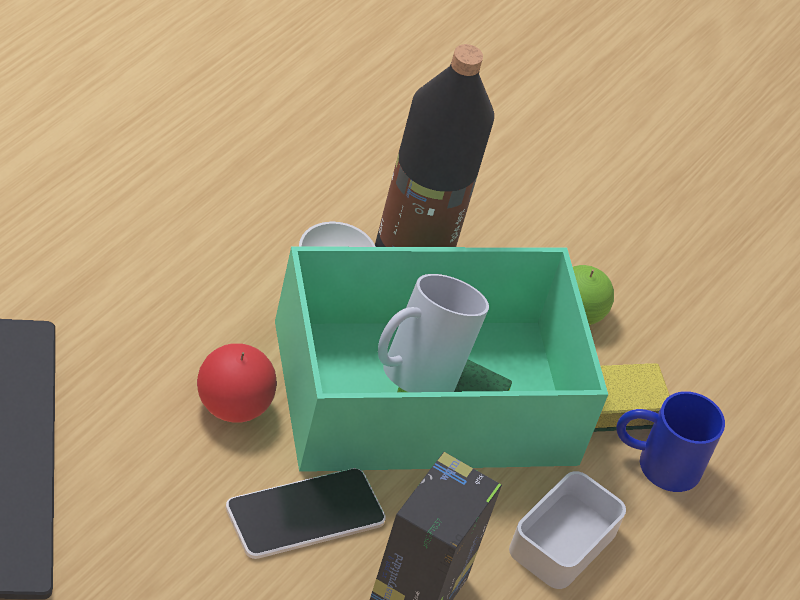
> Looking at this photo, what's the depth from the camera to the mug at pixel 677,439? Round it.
2.3 m
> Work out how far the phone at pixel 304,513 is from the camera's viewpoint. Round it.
2.2 m
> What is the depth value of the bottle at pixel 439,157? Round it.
2.3 m
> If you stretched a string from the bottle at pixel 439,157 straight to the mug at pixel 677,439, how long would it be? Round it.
0.4 m
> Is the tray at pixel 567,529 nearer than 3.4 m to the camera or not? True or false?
true
